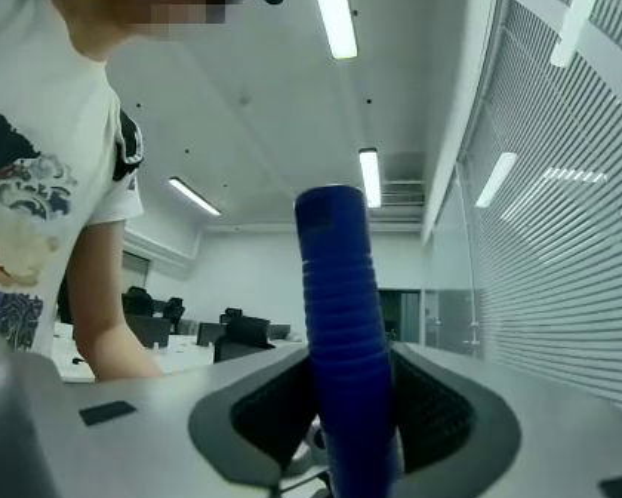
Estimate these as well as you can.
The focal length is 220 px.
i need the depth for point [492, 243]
0.9 metres.
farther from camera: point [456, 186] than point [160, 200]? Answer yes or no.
No.
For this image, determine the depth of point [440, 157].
2.1 metres.
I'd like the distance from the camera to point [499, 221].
0.8 metres.
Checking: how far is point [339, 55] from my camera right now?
1.3 metres.
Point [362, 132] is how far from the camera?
3.0 metres.
